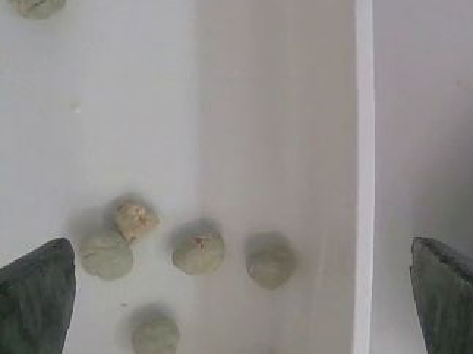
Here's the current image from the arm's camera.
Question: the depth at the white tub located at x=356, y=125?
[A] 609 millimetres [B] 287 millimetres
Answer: B

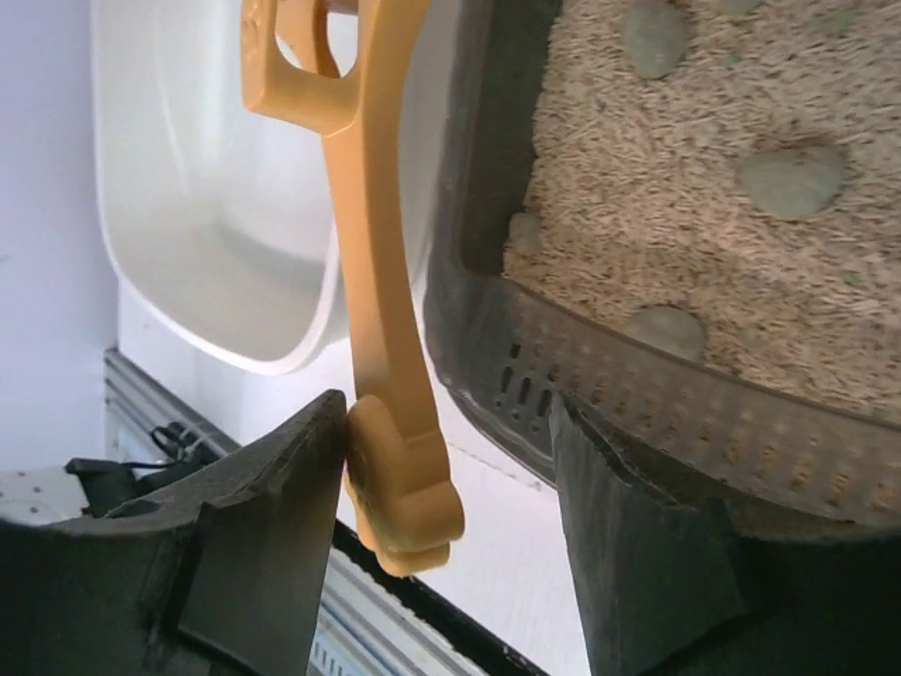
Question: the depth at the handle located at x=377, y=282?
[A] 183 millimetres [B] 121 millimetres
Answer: B

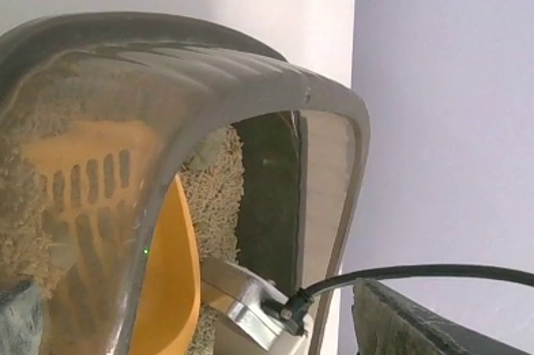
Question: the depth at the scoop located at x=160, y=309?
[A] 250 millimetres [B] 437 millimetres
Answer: A

